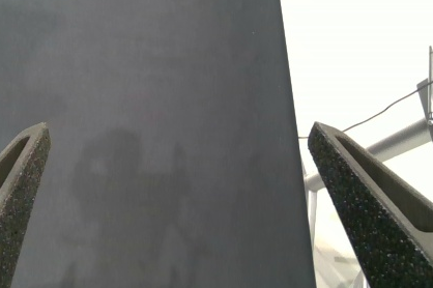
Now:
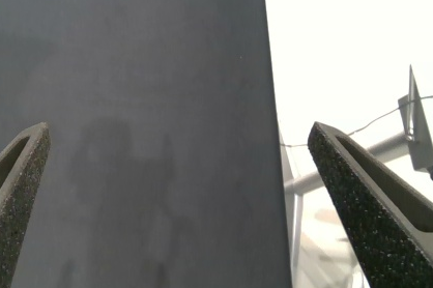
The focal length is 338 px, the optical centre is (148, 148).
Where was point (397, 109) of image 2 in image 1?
[415, 92]
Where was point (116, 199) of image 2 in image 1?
[124, 171]
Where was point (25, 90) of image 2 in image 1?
[30, 60]
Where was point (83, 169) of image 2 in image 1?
[90, 140]
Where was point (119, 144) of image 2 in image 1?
[128, 116]
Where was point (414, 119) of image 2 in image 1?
out of view
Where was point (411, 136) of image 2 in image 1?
out of view
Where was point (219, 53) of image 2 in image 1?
[230, 28]
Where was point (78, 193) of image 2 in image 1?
[84, 163]
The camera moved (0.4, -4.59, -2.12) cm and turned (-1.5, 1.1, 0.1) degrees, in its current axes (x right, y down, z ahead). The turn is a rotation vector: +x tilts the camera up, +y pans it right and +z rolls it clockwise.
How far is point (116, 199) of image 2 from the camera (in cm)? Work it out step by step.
In image 1: (124, 171)
Lens distortion: small
Corrected for the turn = (124, 171) rotated by (1.5, -1.1, -0.1) degrees = (118, 162)
Parallax in y = 162 - 199 = -37 px
Pixels from centre = 162 - 148 = 14 px
Depth = (focal length * move down - pixels from centre * move ahead) / parallax = (338 * (-4.59) - 14 * (-2.12)) / (-37) = (-1551.42 - (-29.68)) / (-37) = -1521.74 / (-37) = 41.1 cm
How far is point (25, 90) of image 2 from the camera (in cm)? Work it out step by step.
In image 1: (30, 60)
Lens distortion: small
Corrected for the turn = (30, 60) rotated by (1.5, -1.1, -0.1) degrees = (22, 50)
Parallax in y = 50 - 90 = -40 px
Pixels from centre = 50 - 148 = -98 px
Depth = (focal length * move down - pixels from centre * move ahead) / parallax = (338 * (-4.59) - (-98) * (-2.12)) / (-40) = (-1551.42 - 207.76) / (-40) = -1759.18 / (-40) = 44.0 cm
